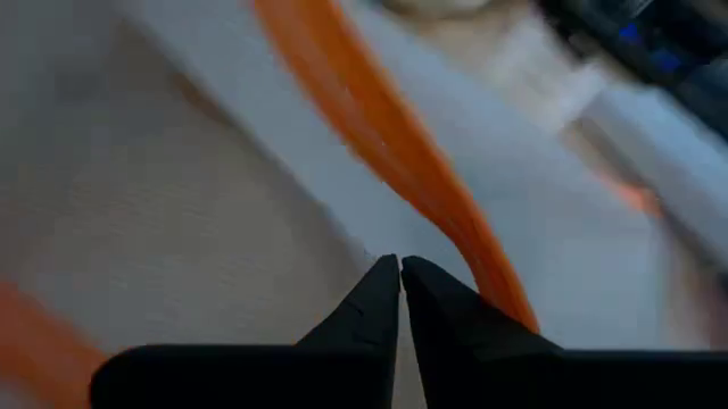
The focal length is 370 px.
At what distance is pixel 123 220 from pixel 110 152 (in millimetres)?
34

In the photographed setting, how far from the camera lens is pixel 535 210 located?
8.93 inches

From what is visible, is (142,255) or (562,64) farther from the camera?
(562,64)

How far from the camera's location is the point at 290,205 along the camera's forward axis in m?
0.17

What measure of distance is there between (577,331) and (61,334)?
0.22 metres

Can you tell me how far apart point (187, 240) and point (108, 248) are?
2.6cm

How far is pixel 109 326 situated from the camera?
0.12 m

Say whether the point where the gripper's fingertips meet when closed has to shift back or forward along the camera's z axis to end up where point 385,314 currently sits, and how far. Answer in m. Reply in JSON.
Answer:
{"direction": "back", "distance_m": 0.042}

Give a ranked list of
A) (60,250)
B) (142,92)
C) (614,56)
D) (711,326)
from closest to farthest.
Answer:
(60,250), (142,92), (711,326), (614,56)

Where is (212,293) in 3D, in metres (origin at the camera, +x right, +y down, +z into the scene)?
(-0.056, 0.032, 0.135)

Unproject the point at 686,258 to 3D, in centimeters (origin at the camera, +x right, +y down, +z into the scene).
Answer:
(23.2, 3.8, 26.4)

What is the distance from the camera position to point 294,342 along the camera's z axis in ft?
0.45

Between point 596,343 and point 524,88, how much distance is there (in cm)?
21.7

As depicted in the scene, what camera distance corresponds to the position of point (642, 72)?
433 mm

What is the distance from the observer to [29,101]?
15.2cm

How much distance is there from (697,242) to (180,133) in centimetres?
36.2

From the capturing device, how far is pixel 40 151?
0.465 ft

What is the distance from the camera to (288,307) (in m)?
0.14

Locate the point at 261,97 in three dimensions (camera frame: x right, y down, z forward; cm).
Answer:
(-5.6, -5.8, 19.6)

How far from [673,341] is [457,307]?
0.731 feet

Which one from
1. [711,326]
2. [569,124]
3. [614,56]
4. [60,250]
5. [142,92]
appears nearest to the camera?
[60,250]

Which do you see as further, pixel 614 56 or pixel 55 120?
pixel 614 56

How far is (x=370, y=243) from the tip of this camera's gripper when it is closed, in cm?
6.5

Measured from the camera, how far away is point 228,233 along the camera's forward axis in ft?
0.50

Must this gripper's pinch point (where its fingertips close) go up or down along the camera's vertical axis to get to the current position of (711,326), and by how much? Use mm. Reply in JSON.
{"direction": "down", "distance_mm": 58}

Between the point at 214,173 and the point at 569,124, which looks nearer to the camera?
the point at 214,173

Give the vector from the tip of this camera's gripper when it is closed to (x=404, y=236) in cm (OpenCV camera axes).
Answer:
(0.9, -0.3, 7.3)
